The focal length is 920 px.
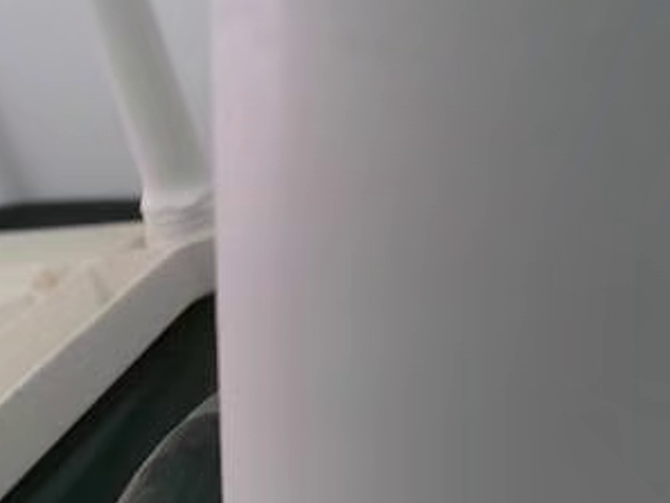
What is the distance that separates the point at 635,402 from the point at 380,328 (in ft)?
0.05

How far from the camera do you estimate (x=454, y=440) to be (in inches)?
2.04

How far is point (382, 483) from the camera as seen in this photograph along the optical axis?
54mm

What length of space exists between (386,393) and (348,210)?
1.1cm

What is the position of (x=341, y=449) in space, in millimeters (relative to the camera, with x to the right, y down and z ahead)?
(0, 12, 55)

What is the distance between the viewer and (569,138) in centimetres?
4.7

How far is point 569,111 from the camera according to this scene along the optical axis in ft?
0.15

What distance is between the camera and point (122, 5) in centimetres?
48.8

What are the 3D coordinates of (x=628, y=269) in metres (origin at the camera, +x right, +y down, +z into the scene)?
(0.016, 0.001, 0.048)

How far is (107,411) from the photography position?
0.42 metres

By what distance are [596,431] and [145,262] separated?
1.611 feet

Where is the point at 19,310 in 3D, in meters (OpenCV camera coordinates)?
(-0.174, 0.033, 0.514)

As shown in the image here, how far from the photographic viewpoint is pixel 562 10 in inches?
1.78

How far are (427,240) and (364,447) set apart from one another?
0.01 meters

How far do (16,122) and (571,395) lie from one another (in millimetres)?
745

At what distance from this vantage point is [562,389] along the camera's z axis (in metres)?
0.05

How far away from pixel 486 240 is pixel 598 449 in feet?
0.04

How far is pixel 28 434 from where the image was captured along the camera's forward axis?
15.43 inches
